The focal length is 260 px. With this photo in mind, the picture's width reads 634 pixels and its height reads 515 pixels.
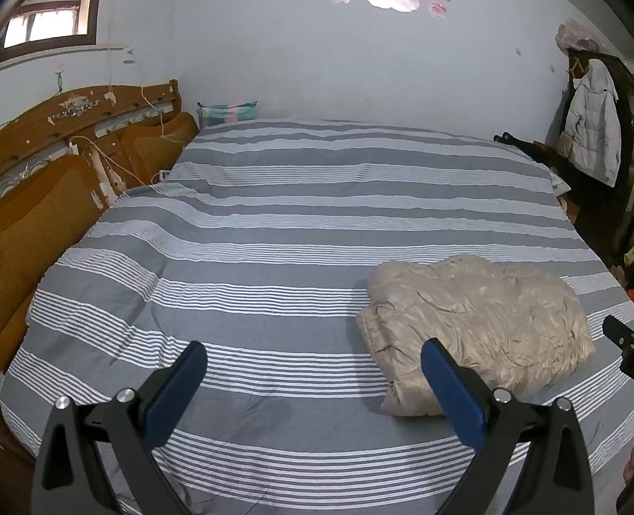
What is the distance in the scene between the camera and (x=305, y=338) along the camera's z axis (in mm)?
466

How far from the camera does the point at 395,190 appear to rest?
1.003 meters

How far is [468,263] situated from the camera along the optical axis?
0.454 meters

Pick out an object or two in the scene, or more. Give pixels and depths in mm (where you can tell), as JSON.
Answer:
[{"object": "pillow", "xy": [227, 111], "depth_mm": 1407}, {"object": "wooden headboard", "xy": [37, 185]}, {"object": "jacket", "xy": [476, 325], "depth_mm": 333}]

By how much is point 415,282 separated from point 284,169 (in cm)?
83.8

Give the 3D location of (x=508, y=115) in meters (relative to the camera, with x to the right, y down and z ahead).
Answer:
(1.405, -1.048, 1.303)

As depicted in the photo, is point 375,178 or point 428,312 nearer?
point 428,312

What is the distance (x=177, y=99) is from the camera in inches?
51.74

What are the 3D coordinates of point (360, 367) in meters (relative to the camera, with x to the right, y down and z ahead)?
(0.076, 0.188, 0.415)

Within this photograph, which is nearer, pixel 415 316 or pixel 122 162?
pixel 415 316

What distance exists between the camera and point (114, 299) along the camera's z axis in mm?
451

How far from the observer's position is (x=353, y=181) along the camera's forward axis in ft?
3.408

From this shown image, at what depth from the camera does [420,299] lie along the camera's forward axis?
1.256ft

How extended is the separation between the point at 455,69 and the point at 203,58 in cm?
162.9

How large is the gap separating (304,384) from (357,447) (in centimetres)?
13.7

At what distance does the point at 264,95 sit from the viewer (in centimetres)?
140.0

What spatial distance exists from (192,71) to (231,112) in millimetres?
442

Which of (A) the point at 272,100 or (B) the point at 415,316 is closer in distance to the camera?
(B) the point at 415,316
